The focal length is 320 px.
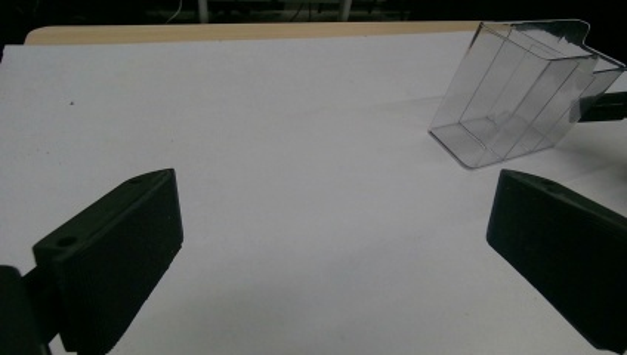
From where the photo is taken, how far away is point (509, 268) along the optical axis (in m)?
0.21

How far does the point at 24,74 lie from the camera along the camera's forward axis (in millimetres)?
285

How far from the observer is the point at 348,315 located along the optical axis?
0.584ft

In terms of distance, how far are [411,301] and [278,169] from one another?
130 millimetres

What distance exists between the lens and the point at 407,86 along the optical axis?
368 mm

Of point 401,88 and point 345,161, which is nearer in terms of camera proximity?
point 345,161

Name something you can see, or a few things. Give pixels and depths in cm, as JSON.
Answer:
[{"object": "box", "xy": [516, 95], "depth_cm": 22.8}]

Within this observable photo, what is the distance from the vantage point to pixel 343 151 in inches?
10.76

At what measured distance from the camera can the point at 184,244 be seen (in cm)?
19.3

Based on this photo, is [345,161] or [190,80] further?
[190,80]

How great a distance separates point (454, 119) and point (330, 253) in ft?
0.52

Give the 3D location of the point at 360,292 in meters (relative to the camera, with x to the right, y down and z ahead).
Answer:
(0.027, 0.067, 0.189)

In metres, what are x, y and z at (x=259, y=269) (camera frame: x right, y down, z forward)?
(-0.032, 0.054, 0.189)

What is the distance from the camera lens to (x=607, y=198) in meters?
0.28

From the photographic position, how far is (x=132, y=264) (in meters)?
0.07

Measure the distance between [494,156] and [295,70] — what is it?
219 millimetres

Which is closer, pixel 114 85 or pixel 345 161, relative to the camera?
pixel 345 161

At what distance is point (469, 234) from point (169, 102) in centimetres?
26.9
